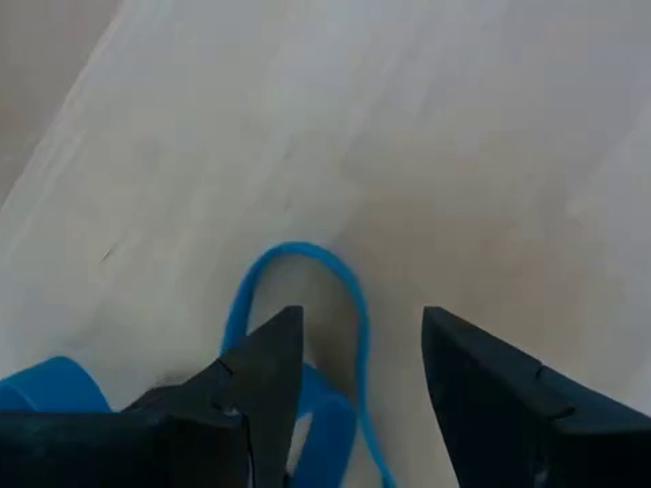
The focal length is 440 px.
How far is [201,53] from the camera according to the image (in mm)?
126

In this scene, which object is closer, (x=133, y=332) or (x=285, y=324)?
(x=285, y=324)

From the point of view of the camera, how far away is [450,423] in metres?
0.088

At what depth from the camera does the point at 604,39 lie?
0.400ft

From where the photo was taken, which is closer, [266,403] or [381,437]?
[266,403]

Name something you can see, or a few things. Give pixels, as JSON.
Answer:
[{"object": "blue band", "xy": [312, 305]}]

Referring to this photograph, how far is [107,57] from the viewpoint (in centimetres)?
12.7

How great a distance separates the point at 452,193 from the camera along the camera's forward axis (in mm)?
127

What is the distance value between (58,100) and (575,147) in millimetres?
151

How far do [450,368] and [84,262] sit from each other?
11.1 centimetres

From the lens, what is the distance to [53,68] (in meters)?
0.127

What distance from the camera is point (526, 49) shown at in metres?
0.123

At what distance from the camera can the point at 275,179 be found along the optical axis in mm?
129

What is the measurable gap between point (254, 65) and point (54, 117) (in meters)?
0.063

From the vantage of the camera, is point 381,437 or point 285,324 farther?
point 381,437

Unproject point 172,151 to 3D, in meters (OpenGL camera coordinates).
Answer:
(-0.045, 0.028, -0.129)

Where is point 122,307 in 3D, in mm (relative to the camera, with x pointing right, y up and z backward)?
(-63, -20, -134)

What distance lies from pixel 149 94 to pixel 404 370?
0.112 meters
